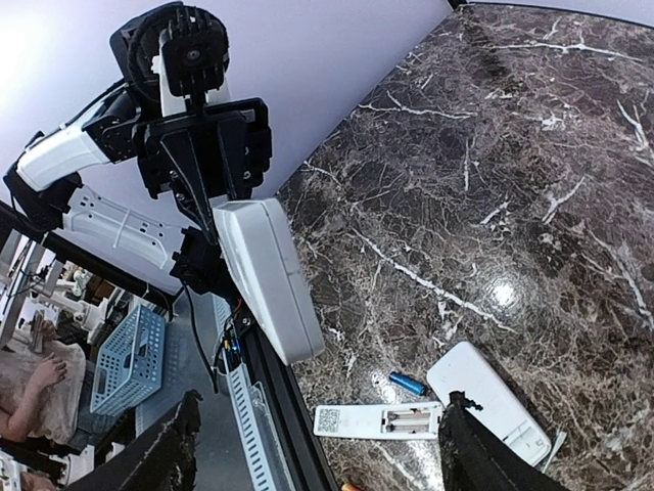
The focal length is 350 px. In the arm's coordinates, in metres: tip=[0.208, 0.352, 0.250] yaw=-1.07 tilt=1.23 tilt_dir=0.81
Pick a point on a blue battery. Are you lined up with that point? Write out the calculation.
Blue battery: at (407, 383)
Spot straight below the gripper: (502, 441)
Offset right in the image: about -0.083 m
Offset up in the image: about 0.076 m
Image right, in the arm's axes = (cos(yaw), sin(yaw)) = (cos(-1.07), sin(-1.07)) = (0.480, -0.877)
Image up, in the arm's axes = (-sin(yaw), cos(yaw)) = (0.877, 0.480)
Move = offset right * image right + offset up * image up = -0.083 * (0.480, -0.877) + 0.076 * (0.877, 0.480) = (0.027, 0.109) m
New position = tip + move = (0.208, 0.352) + (0.027, 0.109) = (0.235, 0.461) m
Distance to move = sqrt(0.027^2 + 0.109^2) = 0.112 m
Lined up (within 0.02 m)? 0.112 >= 0.02, so no
